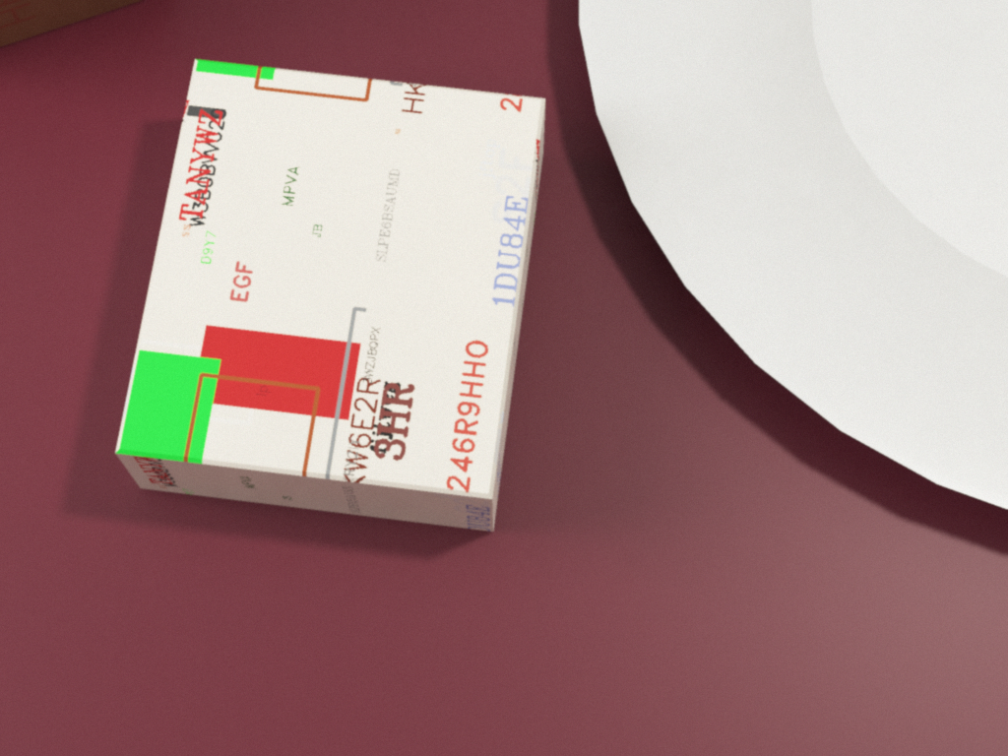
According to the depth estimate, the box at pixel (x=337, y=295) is 37.6 centimeters from the camera.
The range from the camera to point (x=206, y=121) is 38.8 centimeters.
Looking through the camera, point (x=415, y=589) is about 38.5 centimeters away.
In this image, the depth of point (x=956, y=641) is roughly 38.1 centimeters.
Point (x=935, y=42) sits 42.1 centimeters from the camera.
